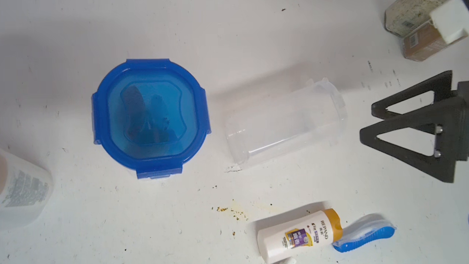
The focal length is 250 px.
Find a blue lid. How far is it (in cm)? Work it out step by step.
Pixel: (149, 102)
Endpoints: (104, 78), (197, 151)
Size in pixels = √((197 − 104)² + (151 − 78)²) = 118 px
Real size ≈ 8.8 cm
Distance = focal length × real size / size in pixels = 250 × 8.8 / 118 = 18.6 cm
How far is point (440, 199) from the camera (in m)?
0.42
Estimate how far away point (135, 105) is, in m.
0.19
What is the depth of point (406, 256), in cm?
38.5
